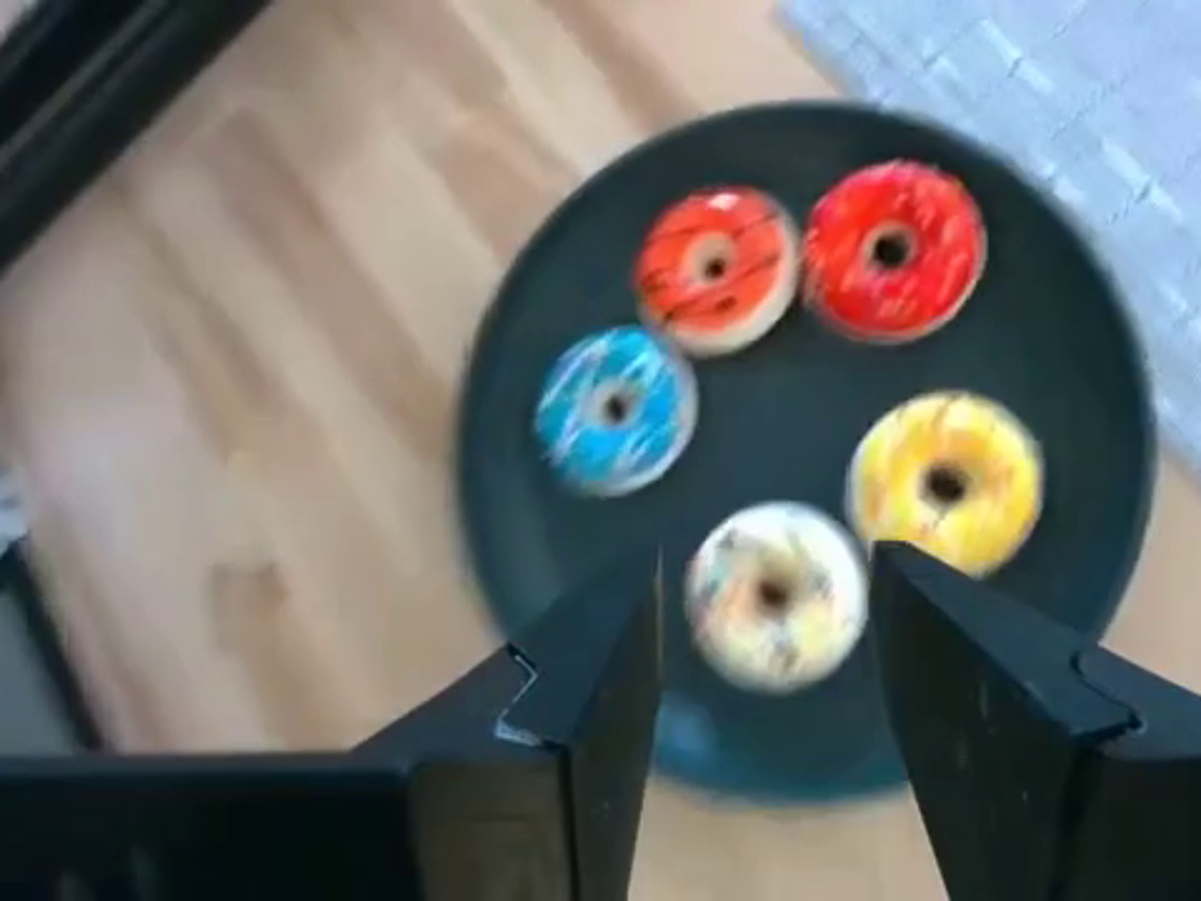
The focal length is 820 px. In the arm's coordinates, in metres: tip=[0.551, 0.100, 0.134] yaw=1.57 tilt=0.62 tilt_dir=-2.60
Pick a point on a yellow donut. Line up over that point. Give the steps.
Yellow donut: at (944, 481)
Spot straight below the gripper: (907, 587)
Offset right in the image ≈ 0.012 m
Offset up in the image ≈ 0.029 m
Image right, in the arm's axes = (cos(yaw), sin(yaw)) = (cos(1.57), sin(1.57)) = (0.001, 1.000)
Image up, in the arm's axes = (-sin(yaw), cos(yaw)) = (-1.000, 0.001)
Move = offset right · image right + offset up · image up = 0.012 · (0.001, 1.000) + 0.029 · (-1.000, 0.001) = (-0.029, 0.012) m
Goal = tip + move = (0.551, 0.100) + (-0.029, 0.012) = (0.522, 0.112) m
Length of the move = √((-0.029)² + 0.012²) = 0.031 m
Lined up to begin with (within 0.02 m)? 0.031 ≥ 0.02, so no
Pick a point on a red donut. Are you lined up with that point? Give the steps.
Red donut: at (894, 249)
Spot straight below the gripper: (907, 587)
Offset right in the image ≈ 0.002 m
Offset up in the image ≈ 0.095 m
Image right, in the arm's axes = (cos(yaw), sin(yaw)) = (cos(1.57), sin(1.57)) = (0.001, 1.000)
Image up, in the arm's axes = (-sin(yaw), cos(yaw)) = (-1.000, 0.001)
Move = offset right · image right + offset up · image up = 0.002 · (0.001, 1.000) + 0.095 · (-1.000, 0.001) = (-0.095, 0.002) m
Goal = tip + move = (0.551, 0.100) + (-0.095, 0.002) = (0.456, 0.102) m
Length of the move = √((-0.095)² + 0.002²) = 0.095 m
Lined up (within 0.02 m)? 0.095 ≥ 0.02, so no
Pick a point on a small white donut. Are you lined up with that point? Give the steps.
Small white donut: at (779, 599)
Spot straight below the gripper: (907, 587)
Offset right in the image ≈ -0.033 m
Offset up in the image ≈ -0.003 m
Image right, in the arm's axes = (cos(yaw), sin(yaw)) = (cos(1.57), sin(1.57)) = (0.001, 1.000)
Image up, in the arm's axes = (-sin(yaw), cos(yaw)) = (-1.000, 0.001)
Move = offset right · image right + offset up · image up = -0.033 · (0.001, 1.000) + (-0.003) · (-1.000, 0.001) = (0.003, -0.033) m
Goal = tip + move = (0.551, 0.100) + (0.003, -0.033) = (0.554, 0.067) m
Length of the move = √(0.003² + (-0.033)²) = 0.033 m
Lined up (within 0.02 m)? 0.033 ≥ 0.02, so no
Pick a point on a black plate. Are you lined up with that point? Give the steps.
Black plate: at (1087, 354)
Spot straight below the gripper: (907, 587)
Offset right in the image ≈ 0.050 m
Offset up in the image ≈ 0.062 m
Image right, in the arm's axes = (cos(yaw), sin(yaw)) = (cos(1.57), sin(1.57)) = (0.001, 1.000)
Image up, in the arm's axes = (-sin(yaw), cos(yaw)) = (-1.000, 0.001)
Move = offset right · image right + offset up · image up = 0.050 · (0.001, 1.000) + 0.062 · (-1.000, 0.001) = (-0.062, 0.050) m
Goal = tip + move = (0.551, 0.100) + (-0.062, 0.050) = (0.489, 0.150) m
Length of the move = √((-0.062)² + 0.050²) = 0.080 m
Lined up (within 0.02 m)? 0.080 ≥ 0.02, so no
